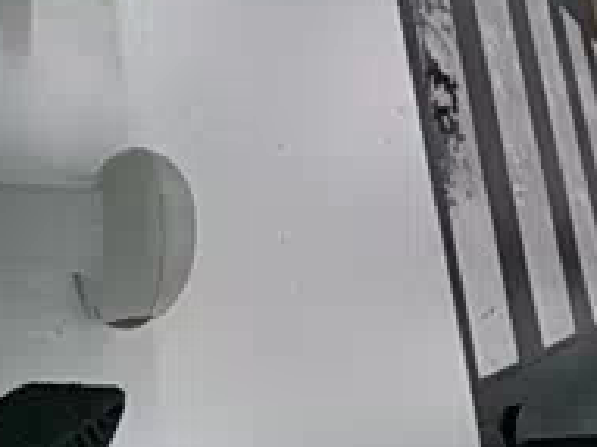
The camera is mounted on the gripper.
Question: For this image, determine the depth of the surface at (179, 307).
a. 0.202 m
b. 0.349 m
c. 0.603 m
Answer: b

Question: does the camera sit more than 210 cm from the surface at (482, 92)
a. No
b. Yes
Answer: b

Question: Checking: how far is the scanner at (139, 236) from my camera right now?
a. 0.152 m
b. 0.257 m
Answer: b

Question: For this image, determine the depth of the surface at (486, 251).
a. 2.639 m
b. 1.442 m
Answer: a

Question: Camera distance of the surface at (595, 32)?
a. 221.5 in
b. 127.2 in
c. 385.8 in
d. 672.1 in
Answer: a

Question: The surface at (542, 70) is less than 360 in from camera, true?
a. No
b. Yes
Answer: b

